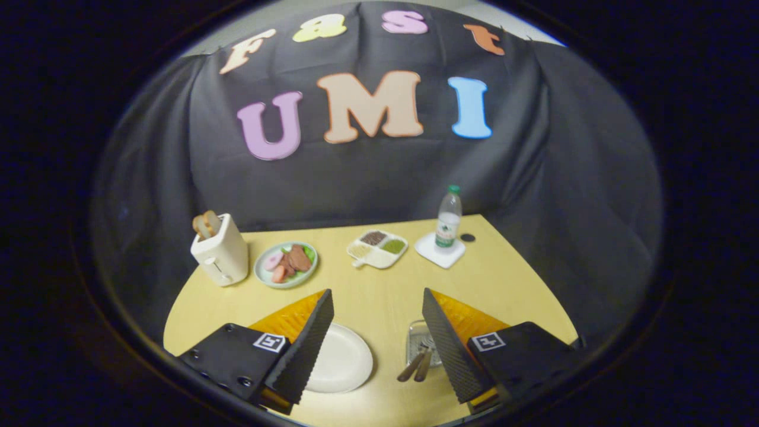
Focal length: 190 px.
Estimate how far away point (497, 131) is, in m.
0.662
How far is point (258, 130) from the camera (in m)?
0.579
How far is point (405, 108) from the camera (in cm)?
59.9
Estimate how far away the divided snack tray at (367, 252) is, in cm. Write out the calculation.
Real size ≈ 18.3 cm
Edges: (347, 247), (405, 250)
Size in the image = √((405 − 347)² + (250 − 247)²) = 58 px
Depth = focal length × real size / size in the image = 190 × 18.3 / 58 = 59.9 cm
